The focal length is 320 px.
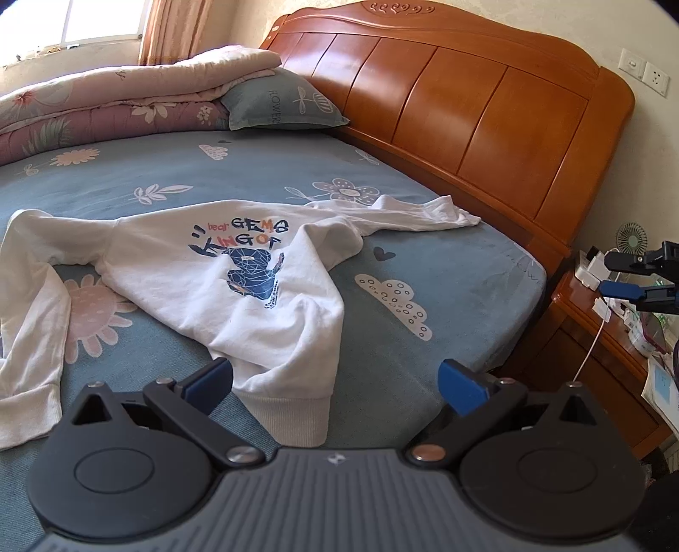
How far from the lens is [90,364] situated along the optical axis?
225 mm

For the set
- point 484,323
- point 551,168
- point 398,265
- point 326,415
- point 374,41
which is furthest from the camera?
point 374,41

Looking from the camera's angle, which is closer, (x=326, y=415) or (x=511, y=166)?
(x=326, y=415)

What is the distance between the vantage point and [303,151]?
33.82 inches

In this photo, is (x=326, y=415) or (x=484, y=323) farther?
(x=484, y=323)

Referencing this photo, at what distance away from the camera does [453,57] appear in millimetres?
749

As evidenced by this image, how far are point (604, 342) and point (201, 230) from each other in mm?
743

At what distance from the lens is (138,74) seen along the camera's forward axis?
653mm

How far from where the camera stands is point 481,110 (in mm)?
721

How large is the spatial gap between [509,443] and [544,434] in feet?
0.04

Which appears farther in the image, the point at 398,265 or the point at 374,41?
the point at 374,41

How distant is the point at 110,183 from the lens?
0.49 m

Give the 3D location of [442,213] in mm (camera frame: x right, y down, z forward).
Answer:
(244, -169, 688)

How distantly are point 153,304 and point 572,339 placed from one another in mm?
729

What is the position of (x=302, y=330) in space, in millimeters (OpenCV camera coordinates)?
(-29, 38, 270)

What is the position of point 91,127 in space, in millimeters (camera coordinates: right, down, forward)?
(-712, -464, 620)

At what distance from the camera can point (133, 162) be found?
58.1 centimetres

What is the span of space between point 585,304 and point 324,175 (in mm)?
680

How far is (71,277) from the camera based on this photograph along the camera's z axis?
0.29 metres

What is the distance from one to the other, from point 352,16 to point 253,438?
1.50 m

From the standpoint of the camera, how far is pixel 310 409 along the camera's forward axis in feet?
0.76

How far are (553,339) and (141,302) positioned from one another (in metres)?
0.73

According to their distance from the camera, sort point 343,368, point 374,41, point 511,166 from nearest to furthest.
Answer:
point 343,368 < point 511,166 < point 374,41
